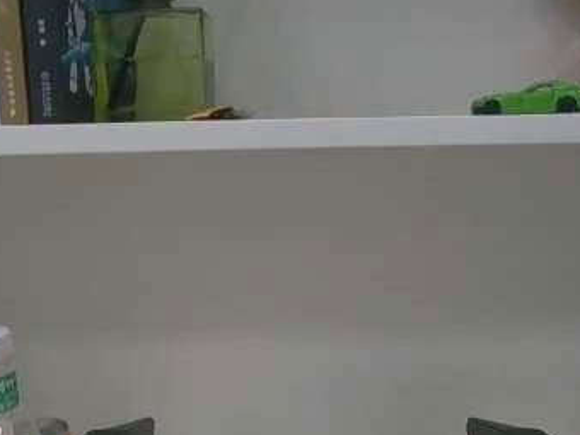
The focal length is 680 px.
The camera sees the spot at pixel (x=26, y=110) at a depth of 47.0 cm.
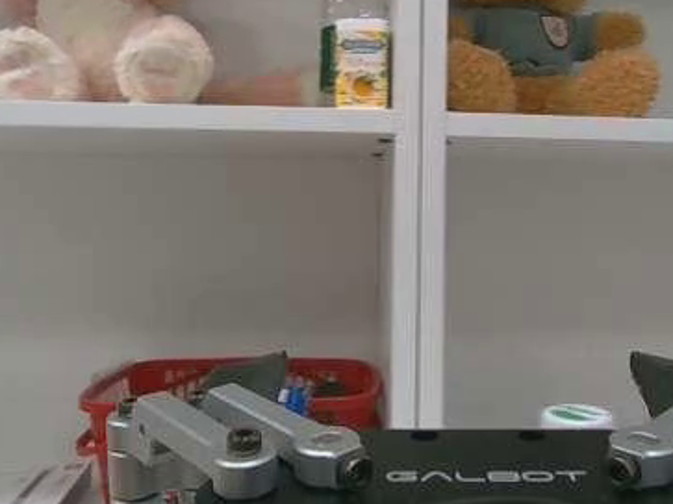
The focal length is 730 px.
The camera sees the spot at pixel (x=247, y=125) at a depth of 53.4 cm.
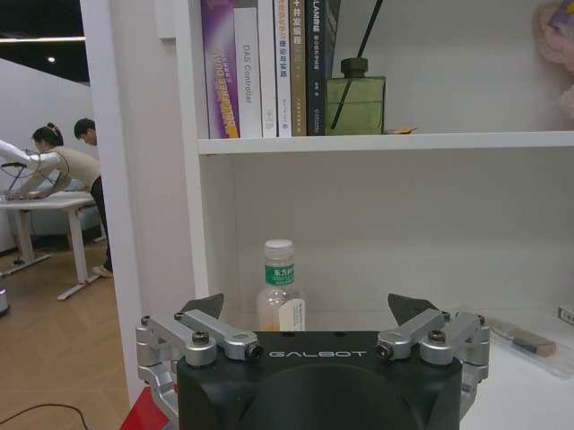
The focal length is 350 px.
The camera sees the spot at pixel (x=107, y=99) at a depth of 65.8 cm.
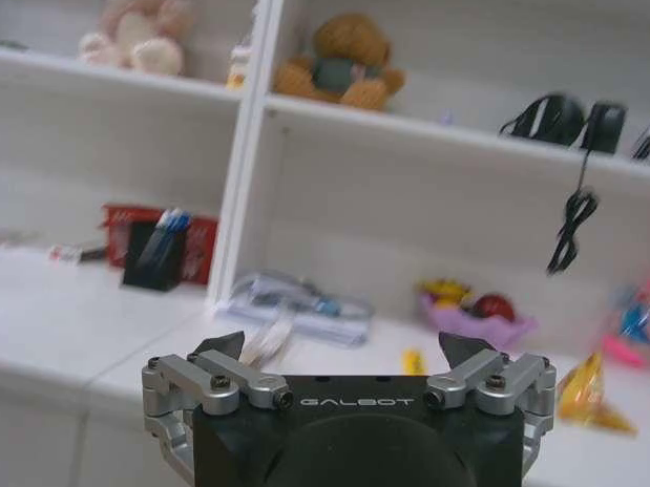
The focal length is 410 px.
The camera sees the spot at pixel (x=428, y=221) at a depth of 88.0 cm.
